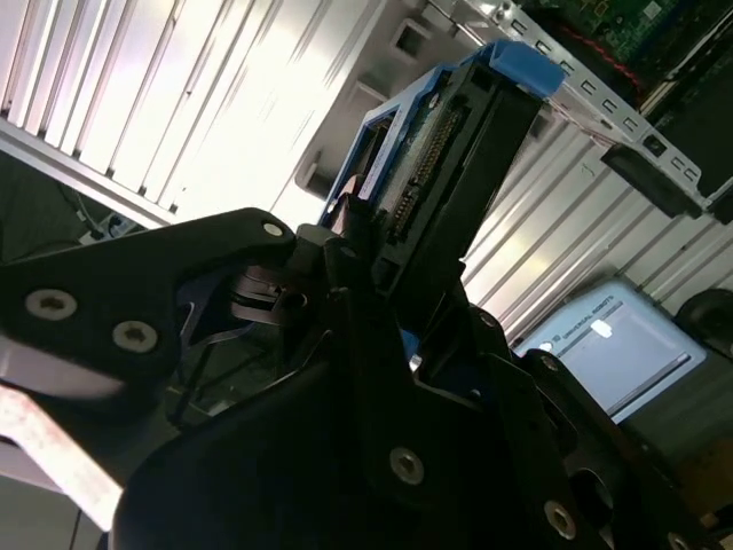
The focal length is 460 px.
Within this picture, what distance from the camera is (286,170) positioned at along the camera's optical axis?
52.7cm

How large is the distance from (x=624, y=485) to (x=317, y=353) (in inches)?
2.69

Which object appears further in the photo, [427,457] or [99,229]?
[99,229]

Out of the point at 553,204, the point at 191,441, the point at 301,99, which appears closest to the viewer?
the point at 191,441

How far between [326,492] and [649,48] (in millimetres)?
521

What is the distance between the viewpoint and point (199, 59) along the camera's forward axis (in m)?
0.470

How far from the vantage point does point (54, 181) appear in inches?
55.35

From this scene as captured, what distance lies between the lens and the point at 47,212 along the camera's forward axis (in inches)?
57.23

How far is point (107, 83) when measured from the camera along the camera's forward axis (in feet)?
1.580

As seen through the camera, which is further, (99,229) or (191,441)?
(99,229)

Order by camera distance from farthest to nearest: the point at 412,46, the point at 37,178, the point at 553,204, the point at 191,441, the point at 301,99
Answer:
the point at 37,178, the point at 553,204, the point at 301,99, the point at 412,46, the point at 191,441

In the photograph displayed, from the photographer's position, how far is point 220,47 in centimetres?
46.5

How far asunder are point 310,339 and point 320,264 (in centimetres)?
2.2

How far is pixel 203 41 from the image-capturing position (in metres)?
0.462

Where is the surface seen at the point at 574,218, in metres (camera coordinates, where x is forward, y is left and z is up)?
(0.552, -0.257, 0.067)

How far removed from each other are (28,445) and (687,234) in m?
0.676

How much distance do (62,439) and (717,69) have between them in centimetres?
60.2

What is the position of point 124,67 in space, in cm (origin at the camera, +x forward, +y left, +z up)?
(47.4, 25.3, 21.7)

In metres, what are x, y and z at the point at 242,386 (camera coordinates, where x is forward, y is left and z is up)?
(1.741, 0.468, -0.436)

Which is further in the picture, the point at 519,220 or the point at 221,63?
the point at 519,220

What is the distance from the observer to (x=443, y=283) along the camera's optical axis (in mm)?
124

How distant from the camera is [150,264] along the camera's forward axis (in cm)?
8.2

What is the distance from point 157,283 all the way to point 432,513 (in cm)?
5.8
